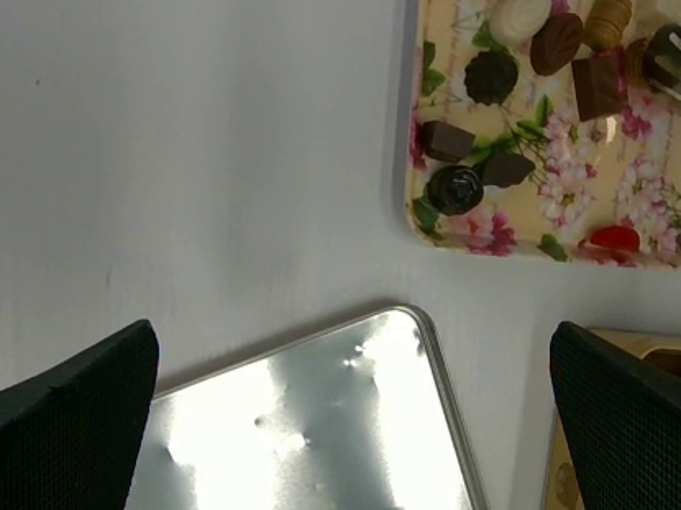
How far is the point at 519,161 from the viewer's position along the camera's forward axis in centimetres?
34.7

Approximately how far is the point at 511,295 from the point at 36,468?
0.307m

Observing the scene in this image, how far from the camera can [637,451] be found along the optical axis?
3.99 inches

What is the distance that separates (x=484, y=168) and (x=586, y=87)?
81 millimetres

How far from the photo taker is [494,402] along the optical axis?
36.8 cm

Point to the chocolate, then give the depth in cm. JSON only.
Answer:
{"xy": [558, 45], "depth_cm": 35.2}

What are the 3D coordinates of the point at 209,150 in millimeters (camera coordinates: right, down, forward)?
(-63, -51, 316)

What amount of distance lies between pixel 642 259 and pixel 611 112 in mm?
90

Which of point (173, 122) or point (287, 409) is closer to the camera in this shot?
point (173, 122)

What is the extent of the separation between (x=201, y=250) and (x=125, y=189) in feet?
0.147

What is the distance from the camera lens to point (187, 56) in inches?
12.27

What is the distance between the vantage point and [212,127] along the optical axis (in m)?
0.316

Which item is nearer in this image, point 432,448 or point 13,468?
point 13,468

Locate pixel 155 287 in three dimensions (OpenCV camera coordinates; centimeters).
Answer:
(-8.9, 1.6, 31.3)

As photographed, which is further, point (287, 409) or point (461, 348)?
point (461, 348)

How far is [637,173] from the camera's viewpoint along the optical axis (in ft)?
1.262

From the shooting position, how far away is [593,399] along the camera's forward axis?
12.0 centimetres

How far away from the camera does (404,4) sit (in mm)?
340
